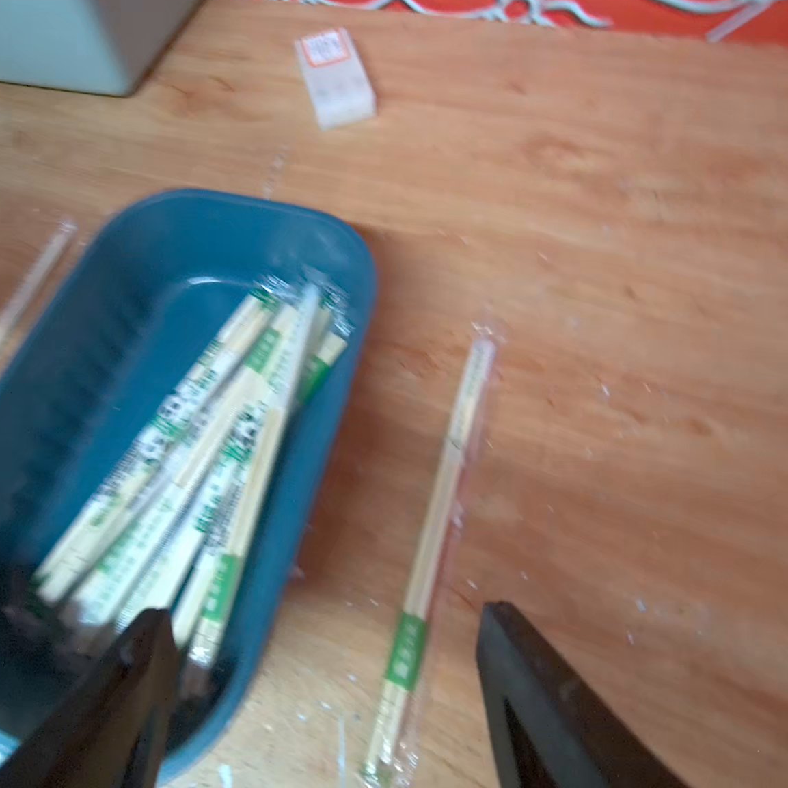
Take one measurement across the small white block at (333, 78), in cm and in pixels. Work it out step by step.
True size ≈ 4.9 cm
Opposite edges: (307, 87), (363, 68)
Size in pixels = √((363 - 307)² + (87 - 68)²) = 59 px
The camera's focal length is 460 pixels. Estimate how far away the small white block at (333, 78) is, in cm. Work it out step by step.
Distance from the camera = focal length · true size / size in pixels = 460 · 4.9 / 59 = 38.2 cm
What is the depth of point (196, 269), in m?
0.31
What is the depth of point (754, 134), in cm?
32.8
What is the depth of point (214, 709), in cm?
15.7
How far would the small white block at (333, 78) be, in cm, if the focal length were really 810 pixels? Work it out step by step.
Distance from the camera = focal length · true size / size in pixels = 810 · 4.9 / 59 = 67.3 cm
